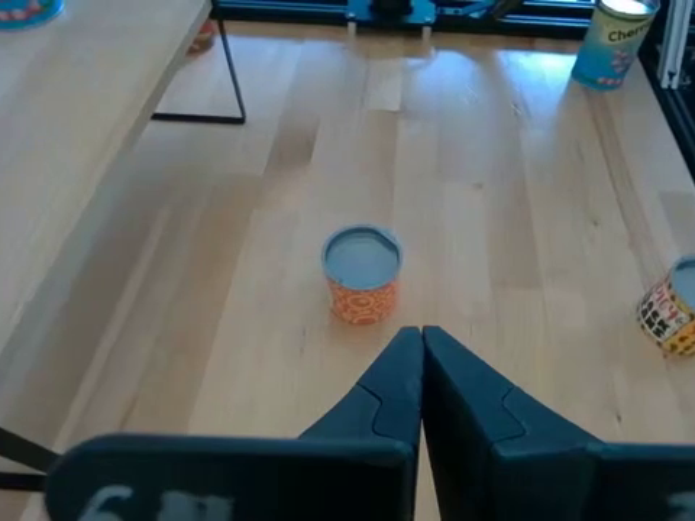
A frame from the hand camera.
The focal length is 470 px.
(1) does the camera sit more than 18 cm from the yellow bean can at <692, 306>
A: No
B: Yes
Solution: B
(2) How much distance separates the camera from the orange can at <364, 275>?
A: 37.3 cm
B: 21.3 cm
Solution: A
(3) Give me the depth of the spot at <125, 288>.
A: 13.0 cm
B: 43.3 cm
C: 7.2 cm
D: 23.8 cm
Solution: B
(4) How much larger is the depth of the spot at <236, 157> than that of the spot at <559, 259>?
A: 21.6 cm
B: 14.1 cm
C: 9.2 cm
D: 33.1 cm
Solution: C
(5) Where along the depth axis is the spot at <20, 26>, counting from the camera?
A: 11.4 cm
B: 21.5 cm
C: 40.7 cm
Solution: C
